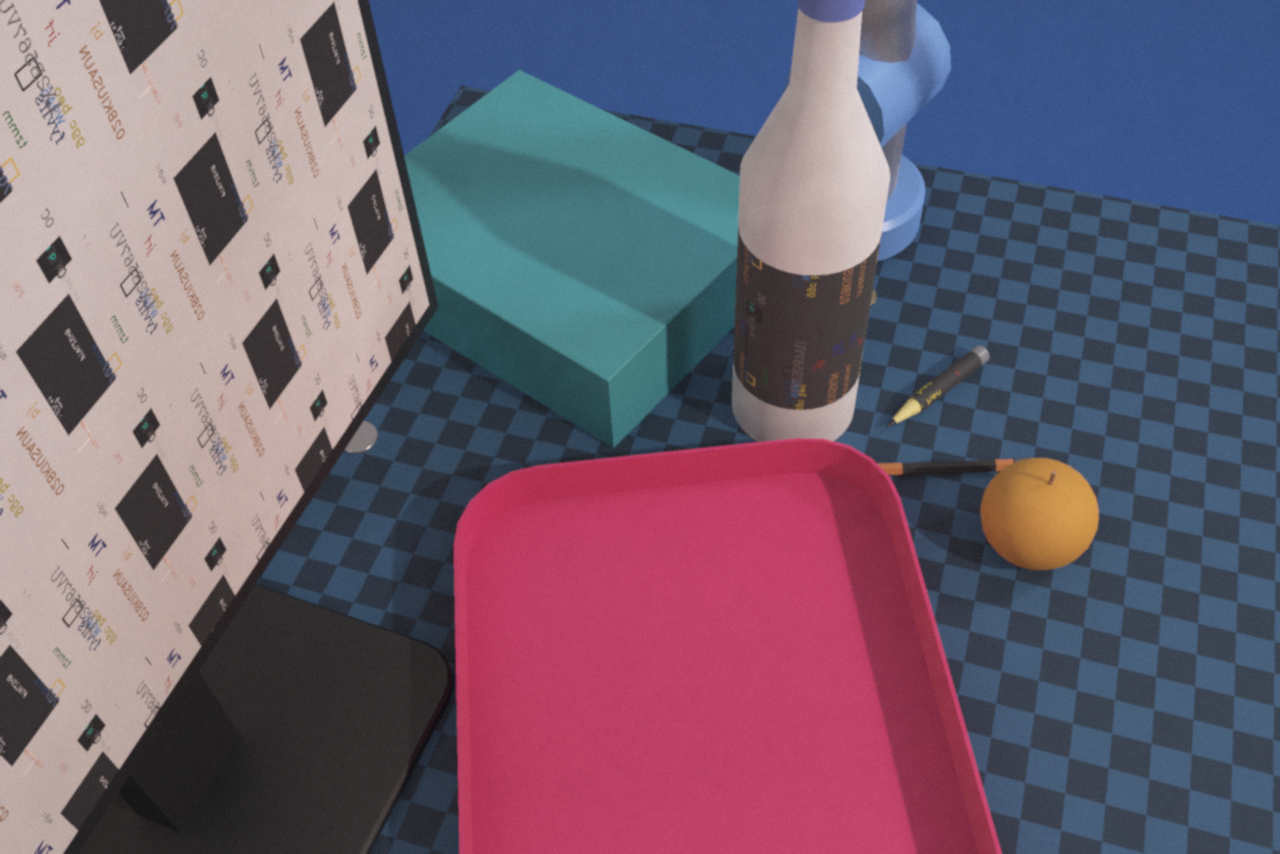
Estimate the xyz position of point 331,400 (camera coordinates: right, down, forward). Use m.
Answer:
(-0.153, -0.013, 0.633)

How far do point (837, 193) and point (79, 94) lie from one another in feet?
1.13

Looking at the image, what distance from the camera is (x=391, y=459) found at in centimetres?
77.8

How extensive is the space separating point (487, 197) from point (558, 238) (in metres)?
0.06

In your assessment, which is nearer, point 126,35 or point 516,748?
point 126,35

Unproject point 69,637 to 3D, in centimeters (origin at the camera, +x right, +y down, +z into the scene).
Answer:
(-21.9, 8.1, 48.8)

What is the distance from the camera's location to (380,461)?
0.78 meters

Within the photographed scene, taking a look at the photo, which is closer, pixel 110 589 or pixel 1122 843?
pixel 110 589

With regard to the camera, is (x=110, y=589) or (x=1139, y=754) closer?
(x=110, y=589)

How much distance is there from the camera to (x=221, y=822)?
0.63 meters

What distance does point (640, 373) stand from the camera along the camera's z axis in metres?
0.76

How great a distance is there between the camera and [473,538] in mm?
730

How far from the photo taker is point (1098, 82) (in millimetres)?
2382

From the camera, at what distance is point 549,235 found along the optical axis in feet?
2.64

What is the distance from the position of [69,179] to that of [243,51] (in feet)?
0.33

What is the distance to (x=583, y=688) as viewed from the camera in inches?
26.59

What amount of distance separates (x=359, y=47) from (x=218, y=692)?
1.121ft
